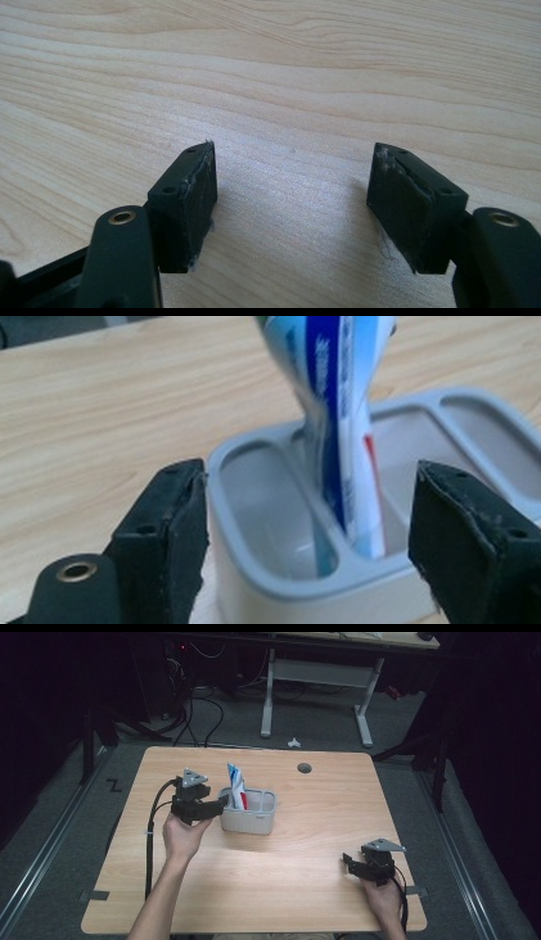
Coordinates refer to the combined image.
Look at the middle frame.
Q: Report the depth value at the surface at (45, 363). A rough figure will do.
A: 37cm
Q: ok so the holder at (315, 616) and the surface at (467, 504), which one is further away from the camera in this shot
A: The holder at (315, 616)
Q: Which one's further back, the surface at (429, 528) or the surface at (515, 343)?
A: The surface at (515, 343)
Q: How far from the camera would you say the surface at (529, 397) is? A rough figure will do.
A: 39cm
Q: Measure the surface at (389, 409) to the holder at (315, 616), straight line. A rough figure will do.
A: 10cm
